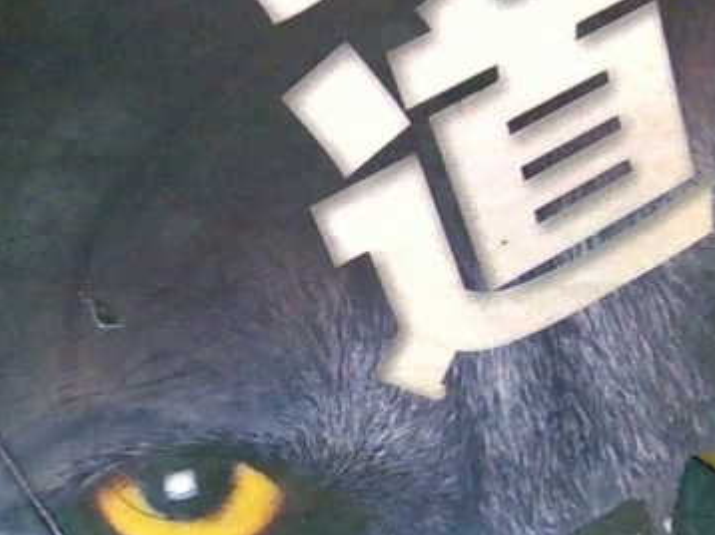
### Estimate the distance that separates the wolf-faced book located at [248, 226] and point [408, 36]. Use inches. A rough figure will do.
~1 inch

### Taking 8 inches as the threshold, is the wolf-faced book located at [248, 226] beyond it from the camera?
No

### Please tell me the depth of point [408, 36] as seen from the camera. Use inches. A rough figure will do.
~3 inches

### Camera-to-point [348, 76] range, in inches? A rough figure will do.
~3 inches

